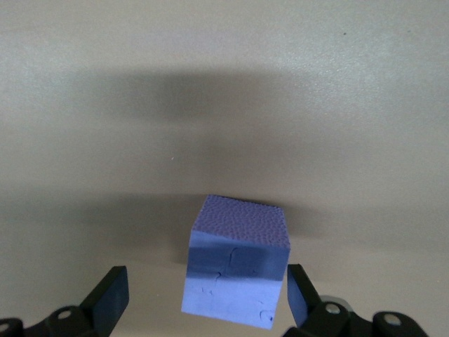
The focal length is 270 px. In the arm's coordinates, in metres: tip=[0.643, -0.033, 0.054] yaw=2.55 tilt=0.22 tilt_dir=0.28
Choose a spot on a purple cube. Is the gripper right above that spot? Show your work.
Purple cube: at (238, 261)
Spot straight below the gripper: (209, 265)
Gap right in the picture ≈ 0.017 m
Gap up in the picture ≈ 0.003 m
Picture right, in the arm's axes = (cos(yaw), sin(yaw)) = (cos(2.55), sin(2.55)) = (-0.830, 0.558)
Picture up, in the arm's axes = (-sin(yaw), cos(yaw)) = (-0.558, -0.830)
Move = gap right × picture right + gap up × picture up = 0.017 × (-0.830, 0.558) + 0.003 × (-0.558, -0.830) = (-0.016, 0.007) m
New position = tip + move = (0.643, -0.033) + (-0.016, 0.007) = (0.627, -0.026) m
Length of the move = √((-0.016)² + 0.007²) = 0.017 m
Lined up (within 0.02 m)? 0.017 < 0.02, so yes
